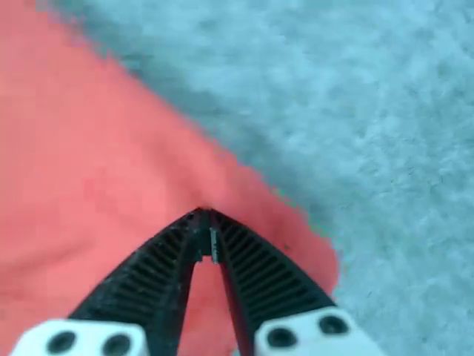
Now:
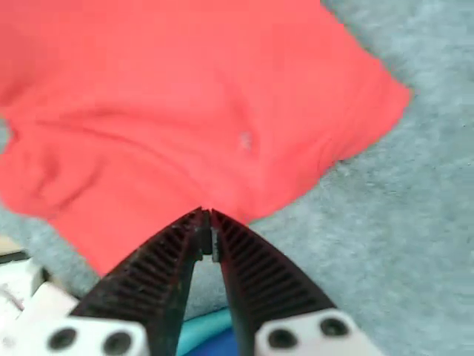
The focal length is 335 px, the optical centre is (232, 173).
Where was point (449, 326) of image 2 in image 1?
out of view
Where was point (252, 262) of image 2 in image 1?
on the gripper
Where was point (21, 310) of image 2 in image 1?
out of view
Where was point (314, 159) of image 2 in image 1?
hidden
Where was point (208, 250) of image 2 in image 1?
on the gripper
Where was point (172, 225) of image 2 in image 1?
on the gripper
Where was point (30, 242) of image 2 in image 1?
out of view
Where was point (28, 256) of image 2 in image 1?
out of view
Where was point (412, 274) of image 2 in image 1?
out of view
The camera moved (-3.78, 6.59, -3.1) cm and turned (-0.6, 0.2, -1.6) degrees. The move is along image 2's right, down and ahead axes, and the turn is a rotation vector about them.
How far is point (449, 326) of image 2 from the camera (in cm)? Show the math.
Same point in image 1: out of view, so can't triangulate
Estimated depth ≈ 25.8 cm
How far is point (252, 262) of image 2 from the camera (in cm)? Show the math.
Same point in image 1: it moves with the camera, so can't triangulate
Estimated depth ≈ 10.3 cm
